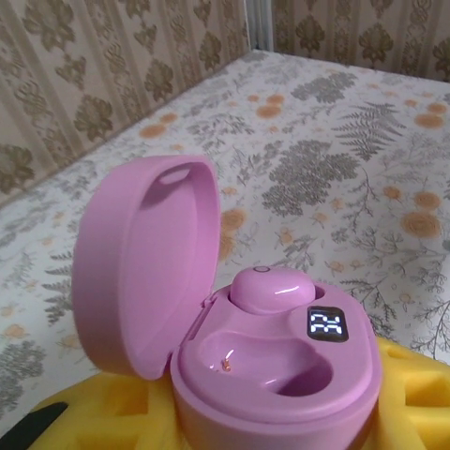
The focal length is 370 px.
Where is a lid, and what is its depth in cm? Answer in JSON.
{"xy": [146, 247], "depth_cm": 7.7}
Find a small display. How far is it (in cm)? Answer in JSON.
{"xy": [327, 327], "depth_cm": 7.7}
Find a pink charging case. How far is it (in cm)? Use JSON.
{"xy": [271, 358], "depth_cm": 7.3}
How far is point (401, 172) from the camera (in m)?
0.448
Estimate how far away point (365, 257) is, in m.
0.359
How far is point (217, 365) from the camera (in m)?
0.070
